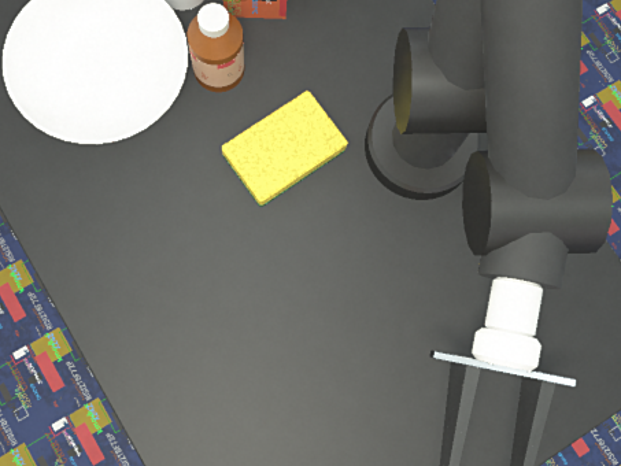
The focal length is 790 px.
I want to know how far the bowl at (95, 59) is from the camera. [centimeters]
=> 87.4 cm
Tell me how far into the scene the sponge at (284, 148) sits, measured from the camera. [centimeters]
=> 84.0 cm
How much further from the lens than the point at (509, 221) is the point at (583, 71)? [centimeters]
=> 118.7 cm
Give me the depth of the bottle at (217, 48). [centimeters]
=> 79.1 cm
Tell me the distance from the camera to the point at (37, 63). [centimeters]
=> 85.7 cm
